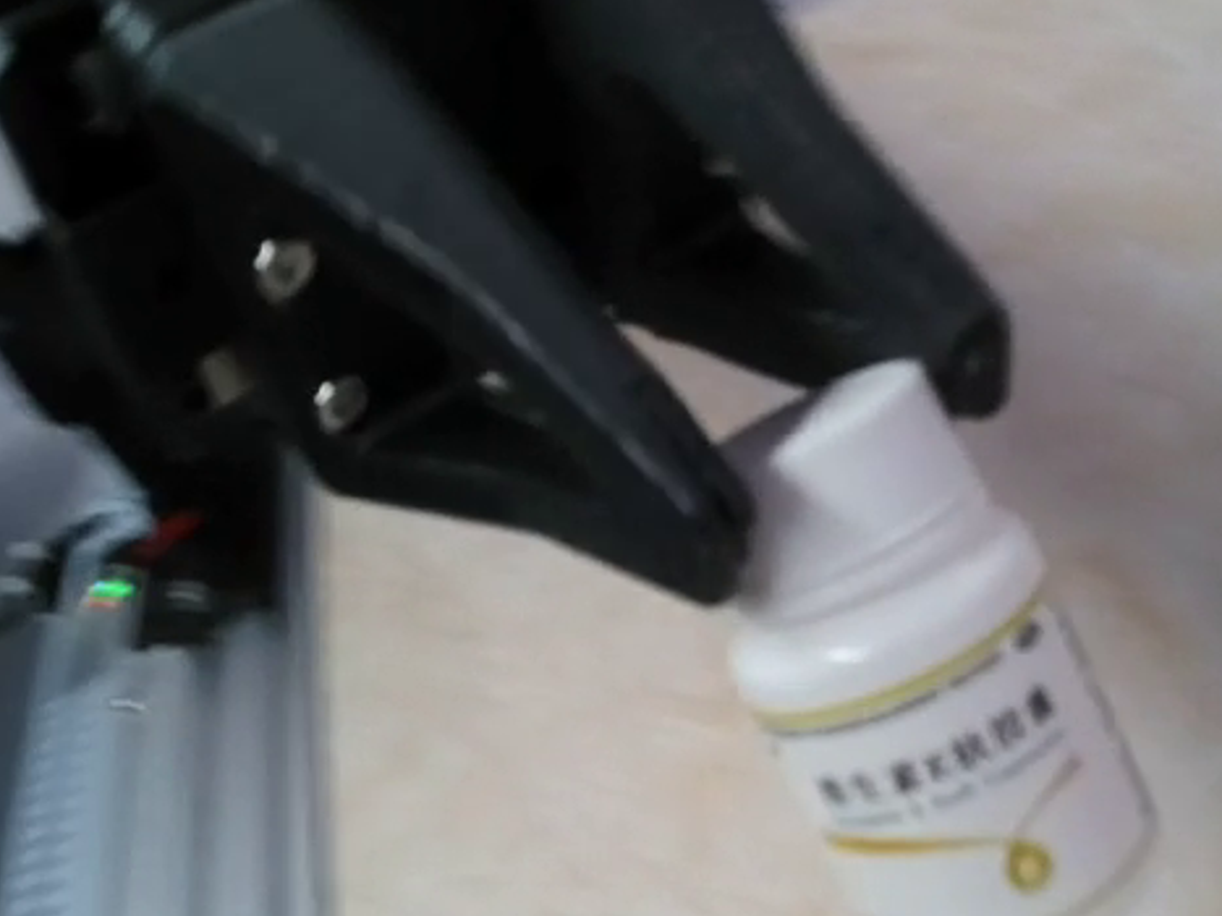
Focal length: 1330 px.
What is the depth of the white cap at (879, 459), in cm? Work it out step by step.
Real size ≈ 2.0 cm
Edge pixels: (756, 519), (950, 426)
Size in pixels = √((950 − 756)² + (519 − 426)²) = 215 px
Distance from the camera = focal length × real size / size in pixels = 1330 × 2.0 / 215 = 12.4 cm
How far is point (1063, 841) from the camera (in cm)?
11.5
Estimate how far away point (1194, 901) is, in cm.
26.4
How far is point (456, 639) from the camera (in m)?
0.42
